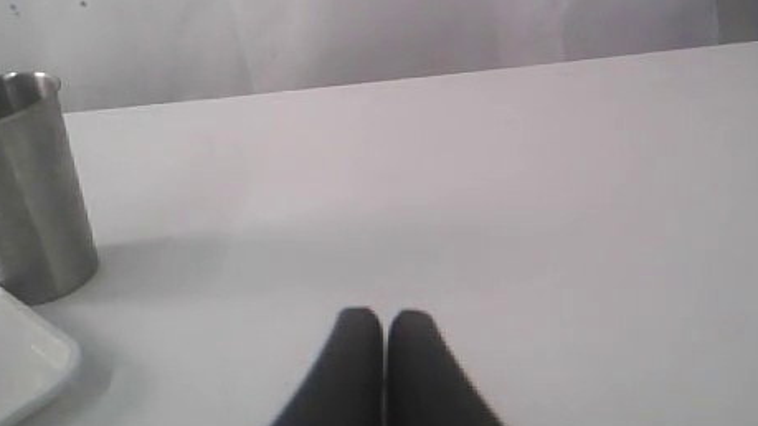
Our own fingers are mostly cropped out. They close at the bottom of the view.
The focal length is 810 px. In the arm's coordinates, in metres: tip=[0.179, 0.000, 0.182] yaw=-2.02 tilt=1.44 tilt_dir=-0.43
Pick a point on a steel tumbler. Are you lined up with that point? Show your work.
Steel tumbler: pixel (7, 187)
Where the gripper would land if lowered straight down: below the image
Offset right in the image: about -0.222 m
Offset up in the image: about 0.314 m
Image right, in the arm's axes = (cos(yaw), sin(yaw)) = (cos(-2.02), sin(-2.02)) = (-0.434, -0.901)
Image up, in the arm's axes = (-sin(yaw), cos(yaw)) = (0.901, -0.434)
Move = offset right * image right + offset up * image up = -0.222 * (-0.434, -0.901) + 0.314 * (0.901, -0.434) = (0.379, 0.064) m
Target = tip + move = (0.179, 0.000) + (0.379, 0.064) = (0.558, 0.064) m
Length of the move = sqrt(0.379^2 + 0.064^2) = 0.384 m
Lined up (within 0.02 m)? 0.384 >= 0.02, so no
